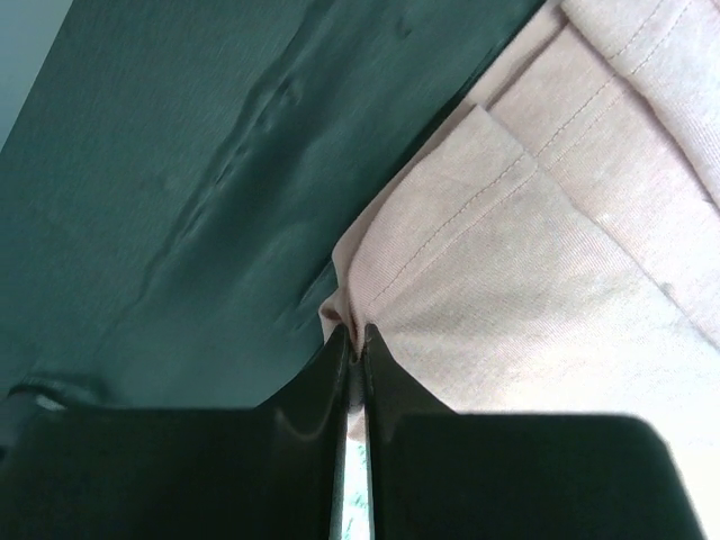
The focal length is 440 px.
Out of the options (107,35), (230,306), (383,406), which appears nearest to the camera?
(383,406)

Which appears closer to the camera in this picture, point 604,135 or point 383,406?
point 383,406

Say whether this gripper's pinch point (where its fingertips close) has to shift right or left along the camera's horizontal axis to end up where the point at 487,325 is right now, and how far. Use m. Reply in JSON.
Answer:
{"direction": "right", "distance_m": 0.044}

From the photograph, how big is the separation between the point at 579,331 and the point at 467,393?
0.044m

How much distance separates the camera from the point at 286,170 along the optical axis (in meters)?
0.134

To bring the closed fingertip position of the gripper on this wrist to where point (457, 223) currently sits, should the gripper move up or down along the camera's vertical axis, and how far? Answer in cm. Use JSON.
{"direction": "up", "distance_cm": 3.5}

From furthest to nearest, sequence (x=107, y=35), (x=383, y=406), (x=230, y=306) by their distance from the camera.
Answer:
1. (x=230, y=306)
2. (x=107, y=35)
3. (x=383, y=406)

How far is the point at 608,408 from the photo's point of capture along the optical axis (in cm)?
16.3

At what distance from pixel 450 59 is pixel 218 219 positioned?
0.275 feet

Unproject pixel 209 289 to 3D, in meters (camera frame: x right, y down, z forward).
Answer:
(-0.050, 0.005, 0.147)

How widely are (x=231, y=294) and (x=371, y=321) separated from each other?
1.88 inches

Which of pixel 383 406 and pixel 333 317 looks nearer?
pixel 383 406

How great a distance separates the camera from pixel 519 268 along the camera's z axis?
143 millimetres

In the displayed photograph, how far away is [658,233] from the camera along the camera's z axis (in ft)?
0.462

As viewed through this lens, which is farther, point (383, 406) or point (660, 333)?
point (660, 333)

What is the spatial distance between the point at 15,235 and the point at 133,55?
0.070m

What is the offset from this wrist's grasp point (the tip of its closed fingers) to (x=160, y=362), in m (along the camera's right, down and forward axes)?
(-0.070, 0.012, 0.007)

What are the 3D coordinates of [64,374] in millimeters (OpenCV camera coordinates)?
(-107, 36, 158)

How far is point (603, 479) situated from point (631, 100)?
0.133 metres

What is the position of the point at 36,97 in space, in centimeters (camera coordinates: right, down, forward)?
(-9.3, -5.1, 12.6)

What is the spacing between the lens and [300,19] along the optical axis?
120 millimetres

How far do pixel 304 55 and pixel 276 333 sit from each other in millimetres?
88

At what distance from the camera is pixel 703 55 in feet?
0.396

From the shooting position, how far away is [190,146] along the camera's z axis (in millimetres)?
131

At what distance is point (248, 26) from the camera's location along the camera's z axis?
0.396ft

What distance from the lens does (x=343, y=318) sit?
145mm

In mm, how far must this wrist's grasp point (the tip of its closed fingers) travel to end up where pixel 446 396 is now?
41
